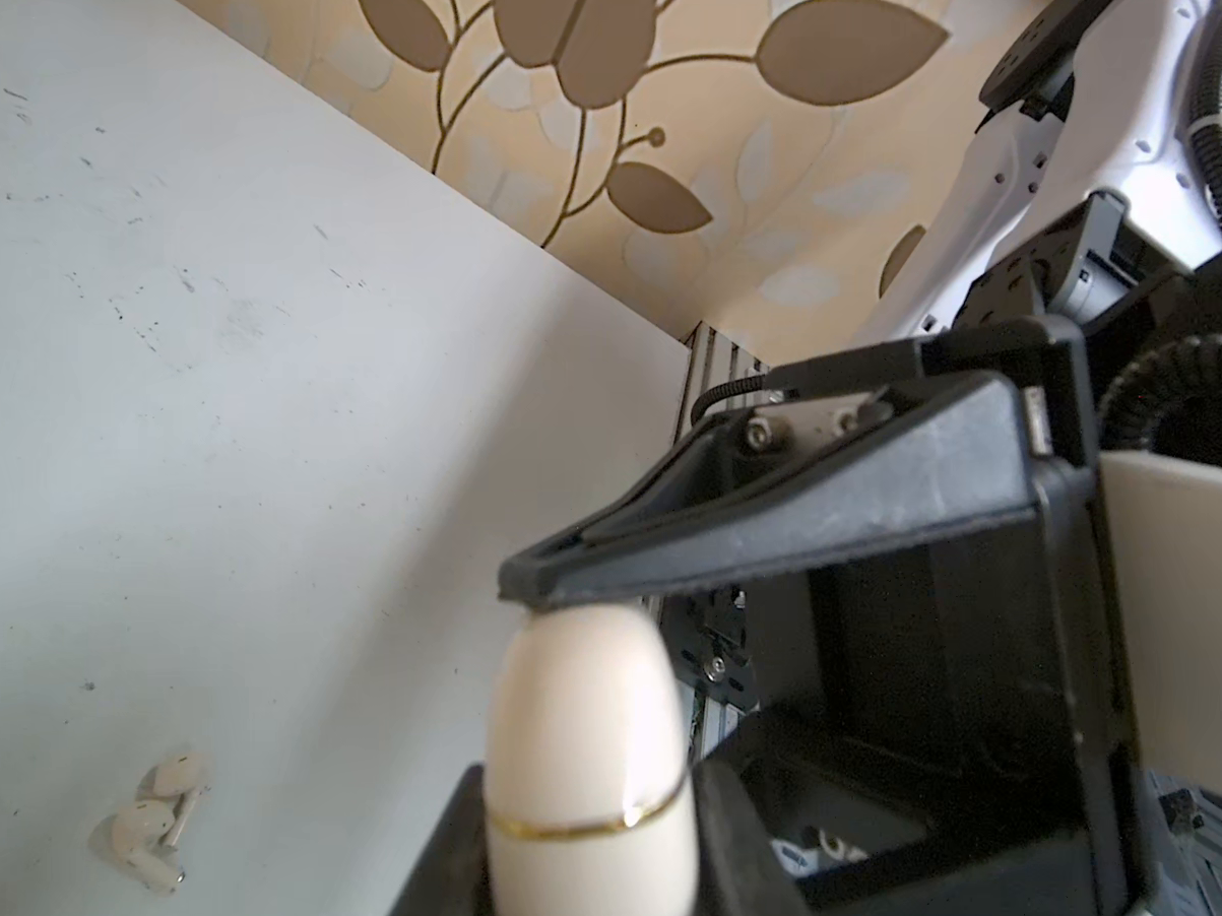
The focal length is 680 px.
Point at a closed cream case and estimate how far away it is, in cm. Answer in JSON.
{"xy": [583, 716], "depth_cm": 7.6}
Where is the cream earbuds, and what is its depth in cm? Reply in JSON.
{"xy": [148, 821], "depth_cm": 24.2}
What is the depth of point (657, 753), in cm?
7.7
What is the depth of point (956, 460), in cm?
10.1
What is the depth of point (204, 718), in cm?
27.6
